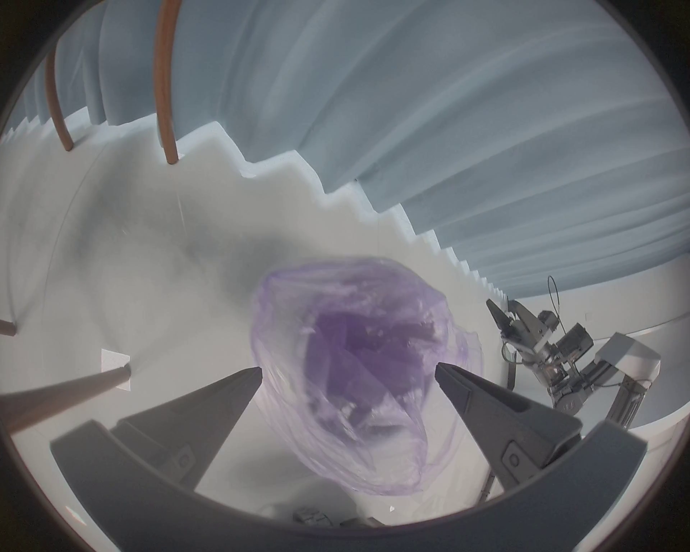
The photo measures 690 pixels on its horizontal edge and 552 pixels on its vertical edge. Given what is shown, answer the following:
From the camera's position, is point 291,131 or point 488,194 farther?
point 488,194

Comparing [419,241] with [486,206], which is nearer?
[486,206]

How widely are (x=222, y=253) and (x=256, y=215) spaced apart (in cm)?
11.0

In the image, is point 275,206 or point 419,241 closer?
point 275,206

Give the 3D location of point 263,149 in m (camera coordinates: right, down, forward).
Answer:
(-0.176, -0.274, 0.333)

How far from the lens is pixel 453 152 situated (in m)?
0.31

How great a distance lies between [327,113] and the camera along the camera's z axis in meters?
0.31

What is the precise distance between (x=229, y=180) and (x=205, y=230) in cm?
12.5

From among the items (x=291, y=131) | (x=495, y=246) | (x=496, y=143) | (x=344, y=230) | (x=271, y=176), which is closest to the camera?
(x=496, y=143)

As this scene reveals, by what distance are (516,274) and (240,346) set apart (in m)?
1.50

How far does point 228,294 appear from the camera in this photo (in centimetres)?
31.1

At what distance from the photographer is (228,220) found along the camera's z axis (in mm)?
327

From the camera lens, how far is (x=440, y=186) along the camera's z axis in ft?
1.62

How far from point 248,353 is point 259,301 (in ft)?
0.33

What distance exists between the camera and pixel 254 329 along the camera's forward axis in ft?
1.07

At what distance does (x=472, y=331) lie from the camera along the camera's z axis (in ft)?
2.90

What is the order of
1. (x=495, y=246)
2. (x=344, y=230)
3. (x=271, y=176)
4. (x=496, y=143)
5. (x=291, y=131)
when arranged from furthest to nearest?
(x=495, y=246) > (x=344, y=230) > (x=271, y=176) > (x=291, y=131) > (x=496, y=143)

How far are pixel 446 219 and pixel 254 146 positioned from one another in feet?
1.84

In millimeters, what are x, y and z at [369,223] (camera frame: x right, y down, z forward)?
(75, -162, 550)

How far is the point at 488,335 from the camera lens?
1060 mm

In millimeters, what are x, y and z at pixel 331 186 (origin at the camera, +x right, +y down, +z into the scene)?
(-33, -219, 426)

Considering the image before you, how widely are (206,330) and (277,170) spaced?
0.39m

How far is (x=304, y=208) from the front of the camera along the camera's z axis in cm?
43.1
